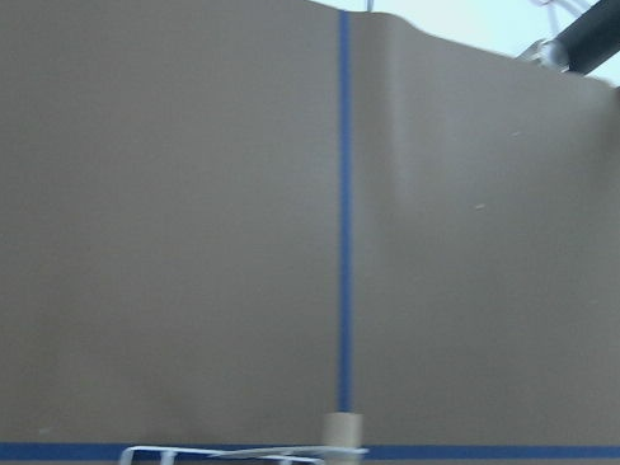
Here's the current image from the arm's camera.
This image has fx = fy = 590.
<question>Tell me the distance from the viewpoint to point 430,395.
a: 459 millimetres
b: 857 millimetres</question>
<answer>a</answer>
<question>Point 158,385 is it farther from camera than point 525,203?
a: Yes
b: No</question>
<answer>b</answer>
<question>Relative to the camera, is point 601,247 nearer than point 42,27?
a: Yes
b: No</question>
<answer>b</answer>
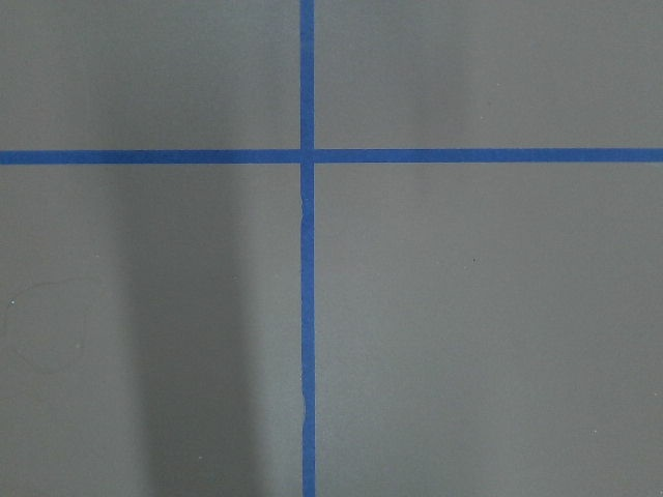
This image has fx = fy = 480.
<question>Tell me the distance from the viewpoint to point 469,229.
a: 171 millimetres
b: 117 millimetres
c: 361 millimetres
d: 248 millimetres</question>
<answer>c</answer>
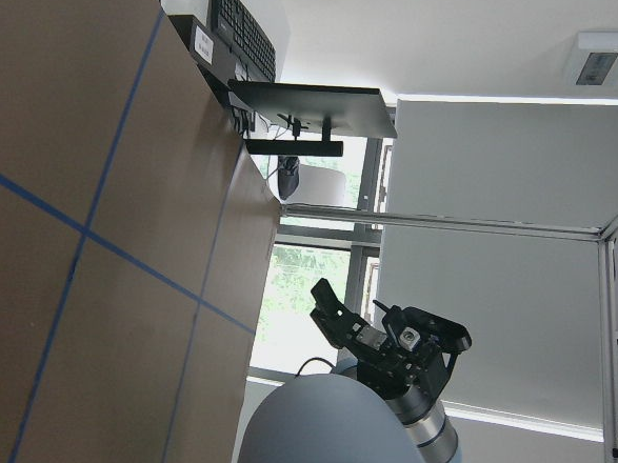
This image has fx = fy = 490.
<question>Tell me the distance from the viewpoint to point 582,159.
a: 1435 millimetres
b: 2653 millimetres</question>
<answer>b</answer>
